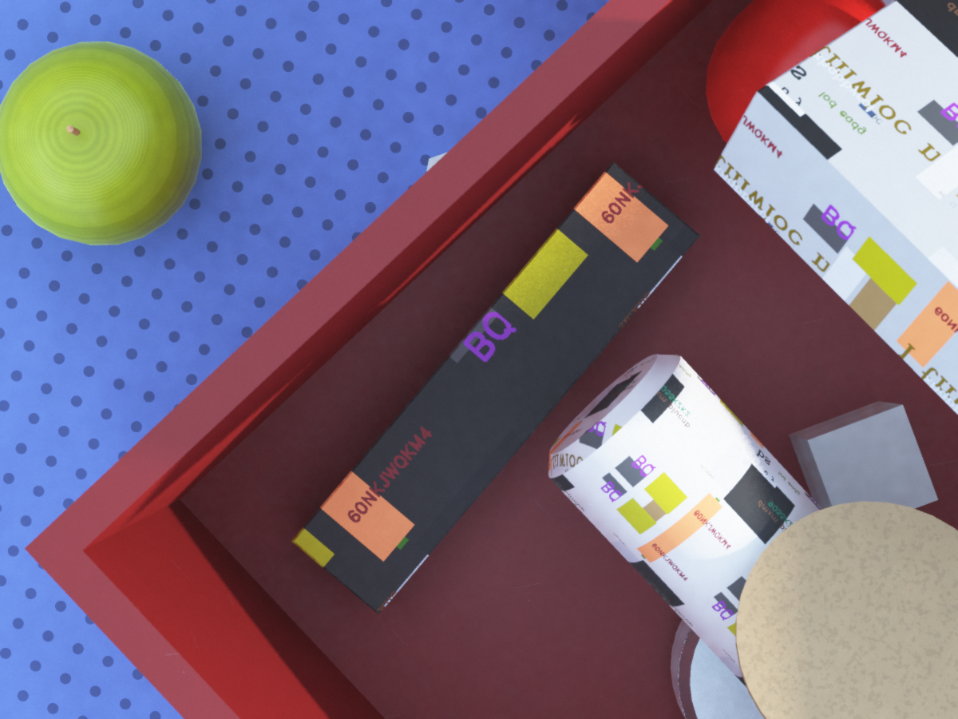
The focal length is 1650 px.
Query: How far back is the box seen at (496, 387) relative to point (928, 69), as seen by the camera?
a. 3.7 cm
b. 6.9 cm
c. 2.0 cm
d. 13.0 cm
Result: d.
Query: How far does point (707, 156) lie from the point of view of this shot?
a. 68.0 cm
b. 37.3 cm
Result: a.
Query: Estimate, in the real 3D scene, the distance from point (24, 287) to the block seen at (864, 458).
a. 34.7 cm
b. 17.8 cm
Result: a.
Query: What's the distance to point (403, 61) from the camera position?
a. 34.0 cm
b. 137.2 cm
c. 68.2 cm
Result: c.
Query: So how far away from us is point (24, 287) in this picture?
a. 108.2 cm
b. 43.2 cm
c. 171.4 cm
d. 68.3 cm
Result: d.
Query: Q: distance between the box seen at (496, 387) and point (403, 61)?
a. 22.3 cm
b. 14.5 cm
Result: b.
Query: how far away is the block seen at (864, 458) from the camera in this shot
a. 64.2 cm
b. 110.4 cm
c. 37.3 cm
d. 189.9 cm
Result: a.
